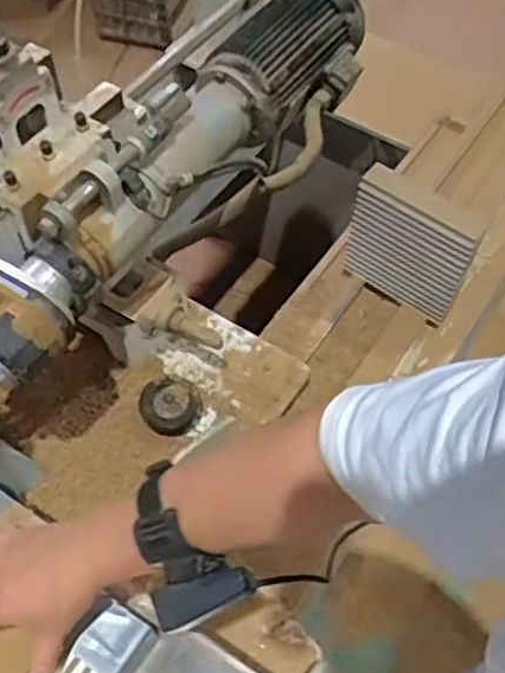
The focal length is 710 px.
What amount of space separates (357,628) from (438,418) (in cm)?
105.0

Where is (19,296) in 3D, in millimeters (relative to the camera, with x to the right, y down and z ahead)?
(-229, -38, 715)

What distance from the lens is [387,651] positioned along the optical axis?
1265 millimetres

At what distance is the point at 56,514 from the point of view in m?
0.835

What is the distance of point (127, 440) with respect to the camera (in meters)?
0.896

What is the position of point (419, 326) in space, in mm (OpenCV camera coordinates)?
(251, -15, 1072)

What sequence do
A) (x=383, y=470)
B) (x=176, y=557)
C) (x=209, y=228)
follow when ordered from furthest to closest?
1. (x=209, y=228)
2. (x=176, y=557)
3. (x=383, y=470)

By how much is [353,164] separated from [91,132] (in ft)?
2.495

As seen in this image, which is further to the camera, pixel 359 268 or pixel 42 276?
pixel 359 268

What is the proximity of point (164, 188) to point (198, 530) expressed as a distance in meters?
0.448

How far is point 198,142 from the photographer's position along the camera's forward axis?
87.8 centimetres

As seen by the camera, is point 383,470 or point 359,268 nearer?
point 383,470

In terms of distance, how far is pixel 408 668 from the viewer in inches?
49.57

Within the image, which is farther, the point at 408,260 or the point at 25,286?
the point at 408,260

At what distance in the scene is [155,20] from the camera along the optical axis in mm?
2314

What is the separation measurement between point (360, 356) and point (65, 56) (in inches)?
66.77

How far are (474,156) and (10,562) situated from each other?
1186mm

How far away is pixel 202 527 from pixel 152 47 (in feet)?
7.257

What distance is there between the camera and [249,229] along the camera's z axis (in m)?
1.760

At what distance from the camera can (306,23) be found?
94.2 cm

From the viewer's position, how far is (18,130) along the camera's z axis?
0.788 m

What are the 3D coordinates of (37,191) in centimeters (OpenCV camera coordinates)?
(-22.4, -15.0, 76.8)

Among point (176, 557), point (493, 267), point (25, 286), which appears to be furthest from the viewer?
point (493, 267)
